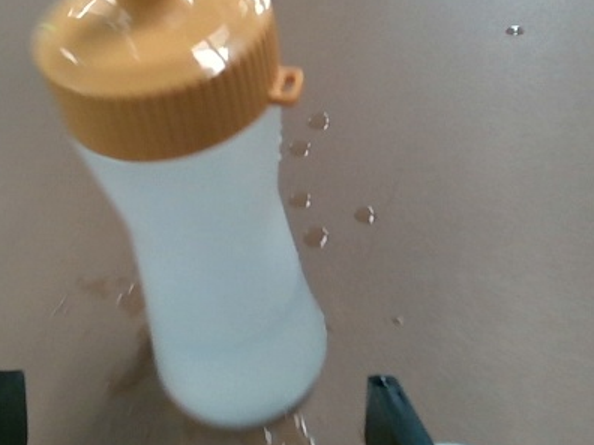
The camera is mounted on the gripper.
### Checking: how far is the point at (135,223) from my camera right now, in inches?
5.8 inches

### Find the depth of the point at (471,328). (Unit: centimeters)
24.7 centimeters

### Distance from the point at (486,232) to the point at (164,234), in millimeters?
175 millimeters

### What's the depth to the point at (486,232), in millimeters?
275 millimeters

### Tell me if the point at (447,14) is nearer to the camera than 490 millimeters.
Yep

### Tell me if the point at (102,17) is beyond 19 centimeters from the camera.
Nope

